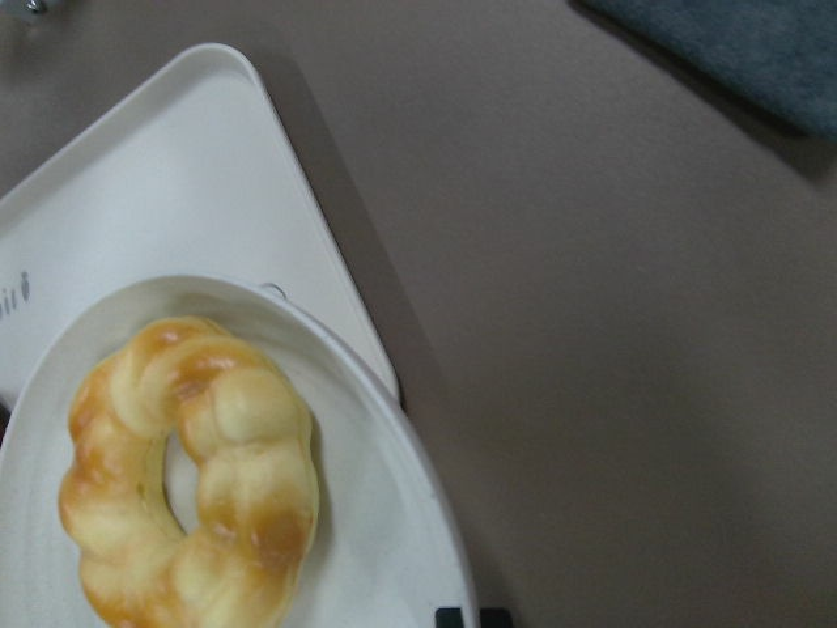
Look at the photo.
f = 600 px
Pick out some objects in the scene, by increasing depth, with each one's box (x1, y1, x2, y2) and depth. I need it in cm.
1. ring-shaped bread: [59, 317, 319, 628], 17.8 cm
2. dark blue cloth: [583, 0, 837, 140], 20.9 cm
3. white tray: [0, 44, 398, 404], 31.5 cm

